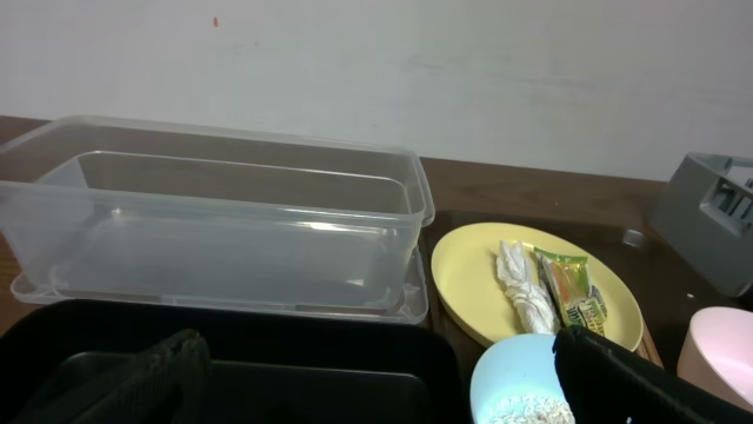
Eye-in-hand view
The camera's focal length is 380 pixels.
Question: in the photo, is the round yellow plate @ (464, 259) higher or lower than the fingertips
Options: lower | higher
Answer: higher

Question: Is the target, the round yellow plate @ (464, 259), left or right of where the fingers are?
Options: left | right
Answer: right

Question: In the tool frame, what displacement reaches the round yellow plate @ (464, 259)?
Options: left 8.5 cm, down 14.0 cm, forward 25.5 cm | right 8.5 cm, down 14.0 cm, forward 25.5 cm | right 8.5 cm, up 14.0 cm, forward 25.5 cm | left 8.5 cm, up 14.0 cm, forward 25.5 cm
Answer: right 8.5 cm, down 14.0 cm, forward 25.5 cm

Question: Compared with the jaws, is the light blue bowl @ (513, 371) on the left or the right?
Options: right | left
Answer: right

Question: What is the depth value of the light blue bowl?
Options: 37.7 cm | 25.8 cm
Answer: 25.8 cm

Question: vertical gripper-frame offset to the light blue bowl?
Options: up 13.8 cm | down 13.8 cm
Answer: down 13.8 cm

